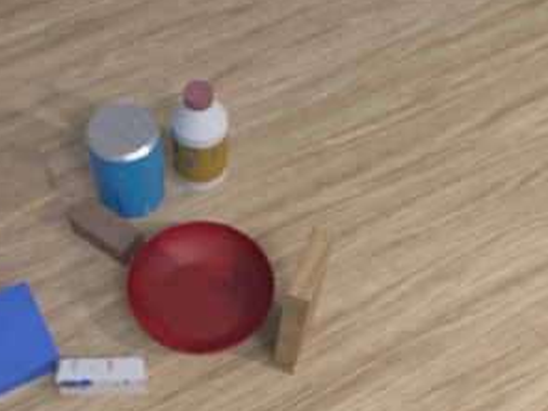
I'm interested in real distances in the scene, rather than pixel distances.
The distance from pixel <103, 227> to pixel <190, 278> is 10 cm.
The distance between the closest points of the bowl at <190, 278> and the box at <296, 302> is 2 cm.
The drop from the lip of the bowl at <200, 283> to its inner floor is 3 cm.
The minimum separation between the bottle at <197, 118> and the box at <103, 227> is 9 cm.
